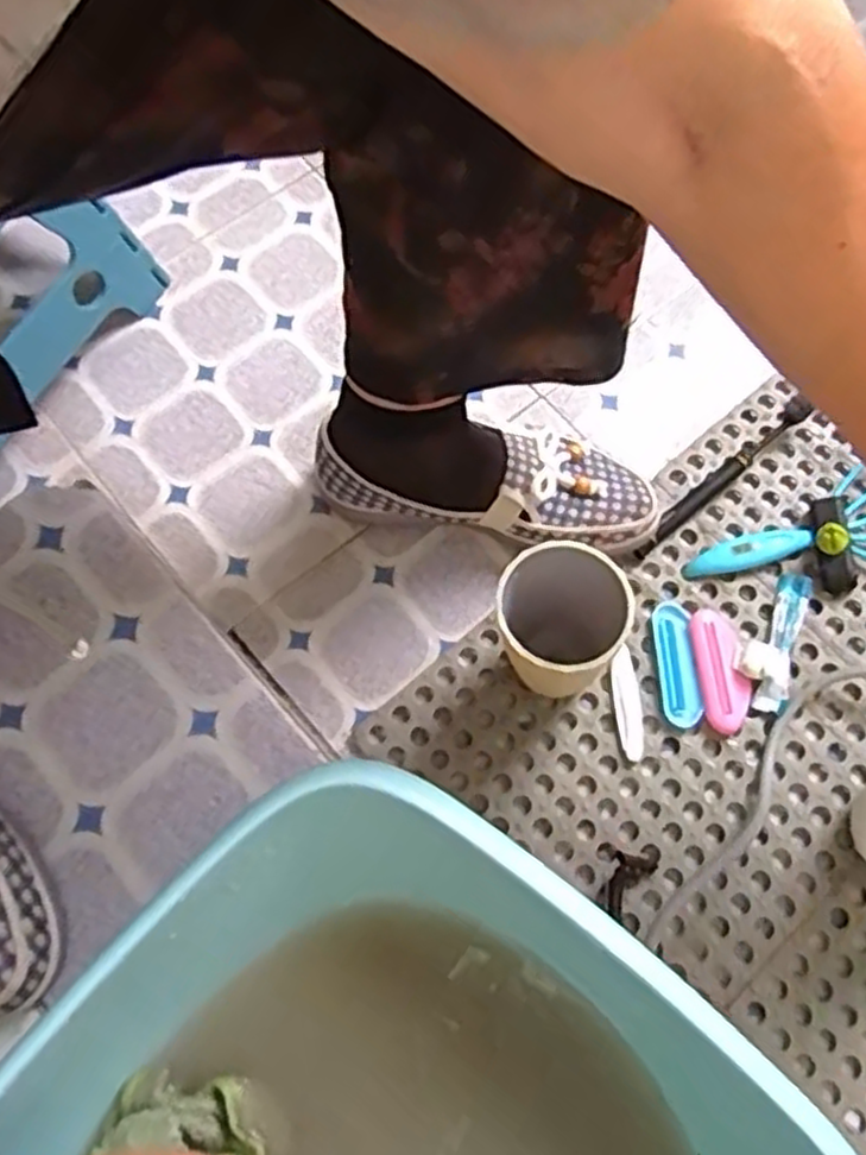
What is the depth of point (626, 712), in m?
0.60
